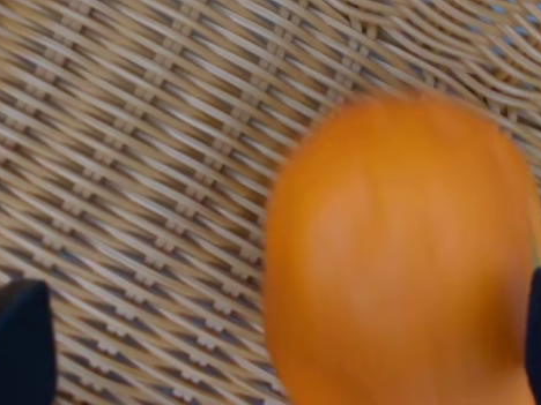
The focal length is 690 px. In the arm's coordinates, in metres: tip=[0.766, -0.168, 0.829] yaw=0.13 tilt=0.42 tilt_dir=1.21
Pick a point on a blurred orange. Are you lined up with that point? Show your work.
Blurred orange: pixel (406, 245)
Spot straight below the gripper: (250, 264)
Offset right in the image ≈ 0.025 m
Offset up in the image ≈ 0.009 m
Image right, in the arm's axes = (cos(yaw), sin(yaw)) = (cos(0.13), sin(0.13)) = (0.992, 0.130)
Image up, in the arm's axes = (-sin(yaw), cos(yaw)) = (-0.130, 0.992)
Move = offset right · image right + offset up · image up = 0.025 · (0.992, 0.130) + 0.009 · (-0.130, 0.992) = (0.024, 0.012) m
Target = tip + move = (0.766, -0.168) + (0.024, 0.012) = (0.790, -0.156) m
Length of the move = √(0.024² + 0.012²) = 0.027 m
Lined up (within 0.02 m)? 0.027 ≥ 0.02, so no
